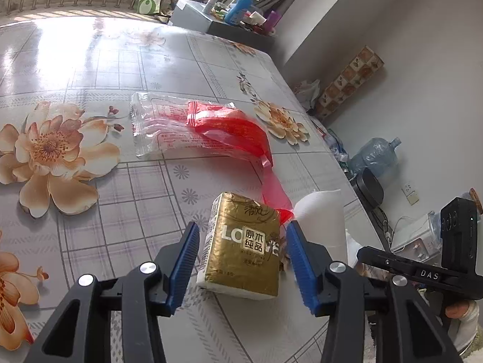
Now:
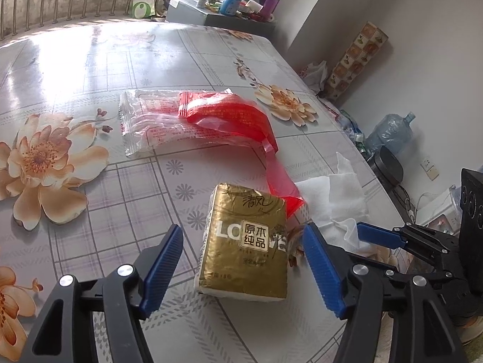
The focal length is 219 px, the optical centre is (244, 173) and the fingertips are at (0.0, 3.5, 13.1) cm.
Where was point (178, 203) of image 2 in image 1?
[183, 206]
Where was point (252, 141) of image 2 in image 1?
[251, 156]
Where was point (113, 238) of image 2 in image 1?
[122, 233]
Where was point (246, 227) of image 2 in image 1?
[246, 232]
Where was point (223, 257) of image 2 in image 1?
[227, 257]
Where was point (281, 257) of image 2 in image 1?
[274, 260]
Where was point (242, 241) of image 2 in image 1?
[243, 244]
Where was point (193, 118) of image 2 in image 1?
[200, 128]
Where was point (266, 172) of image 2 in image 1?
[262, 185]
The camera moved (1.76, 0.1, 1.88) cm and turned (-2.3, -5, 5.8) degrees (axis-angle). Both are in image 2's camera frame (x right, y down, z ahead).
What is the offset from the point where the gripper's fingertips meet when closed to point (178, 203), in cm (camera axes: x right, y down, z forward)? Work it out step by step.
Match in image 1: (183, 206)
Lens distortion: small
Without the rotation = (183, 206) rotated by (2.3, 5, -5.8) degrees = (206, 201)
Parallax in x = 206 − 178 = 28 px
Pixels from centre = 206 − 244 = -38 px
Depth = (focal length × move right − pixels from centre × move ahead) / parallax = (219 × 1.76 − (-38) × 1.88) / 28 = (385.44 − (-71.44)) / 28 = 456.88 / 28 = 16.3 cm
Right of the camera ≈ -5.1 cm
Down from the camera ≈ 2.4 cm
From the fingertips = (right, down, depth) − fingertips = (-5.1, 2.4, 16.3) − (0.0, 3.5, 13.1) = (-5.1, -1.1, 3.2) cm
Is that point where the fingertips would close? no
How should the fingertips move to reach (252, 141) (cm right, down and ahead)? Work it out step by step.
Match in image 1: (251, 156)
Lens distortion: small
Without the rotation = (251, 156) rotated by (2.3, 5, -5.8) degrees = (268, 145)
Parallax in x = 268 − 252 = 16 px
Pixels from centre = 268 − 244 = 24 px
Depth = (focal length × move right − pixels from centre × move ahead) / parallax = (219 × 1.76 − 24 × 1.88) / 16 = (385.44 − 45.12) / 16 = 340.32 / 16 = 21.3 cm
Right of the camera = (x − centre x) × depth / focal length = (252 − 244) × 21.3 / 219 = 0.8 cm
Down from the camera = (y − centre y) × depth / focal length = (141 − 173) × 21.3 / 219 = -3.1 cm
From the fingertips = (right, down, depth) − fingertips = (0.8, -3.1, 21.3) − (0.0, 3.5, 13.1) = (0.8, -6.6, 8.2) cm
Is that point where the fingertips would close? no
